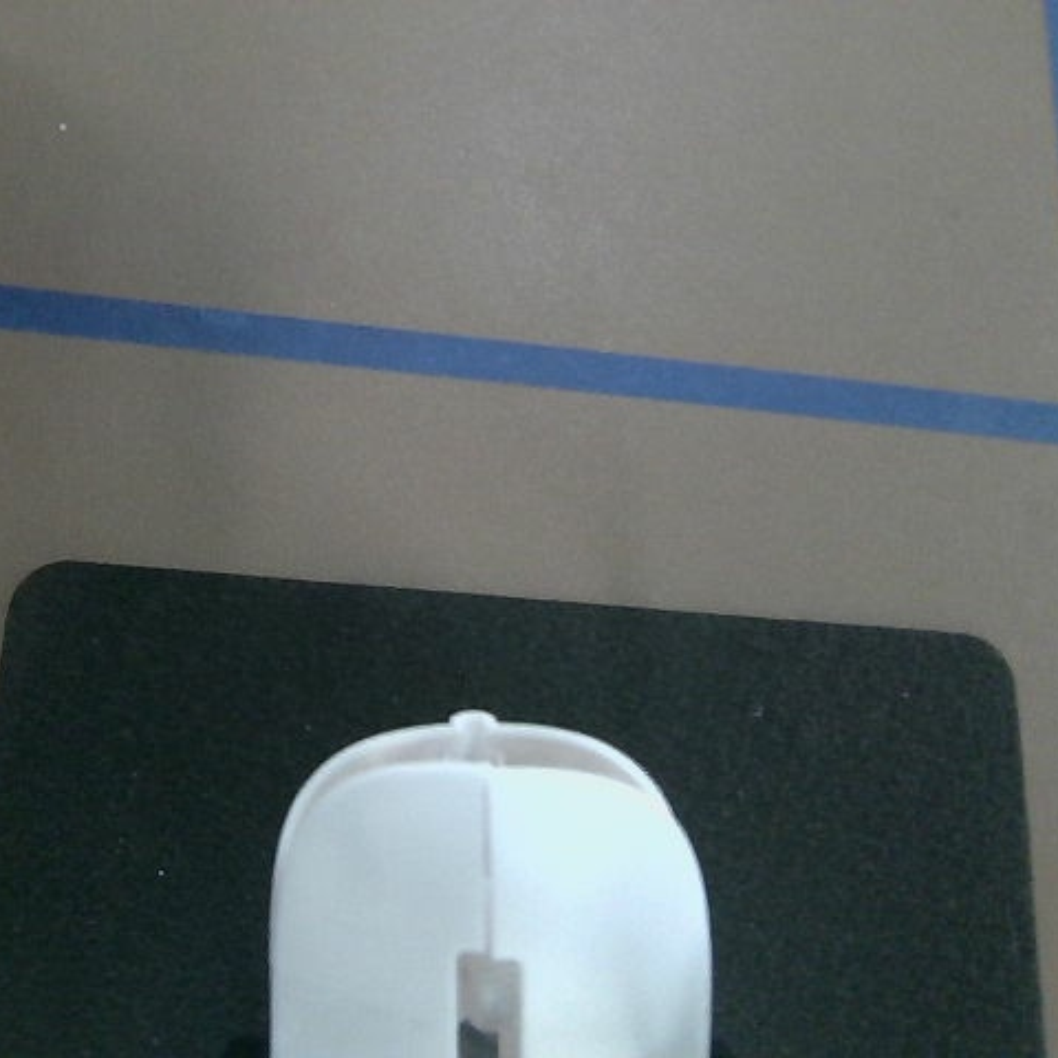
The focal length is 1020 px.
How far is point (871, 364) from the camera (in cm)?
23.5
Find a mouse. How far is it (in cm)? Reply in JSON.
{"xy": [490, 884], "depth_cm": 12.1}
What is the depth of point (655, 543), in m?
0.219
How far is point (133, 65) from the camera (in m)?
0.234
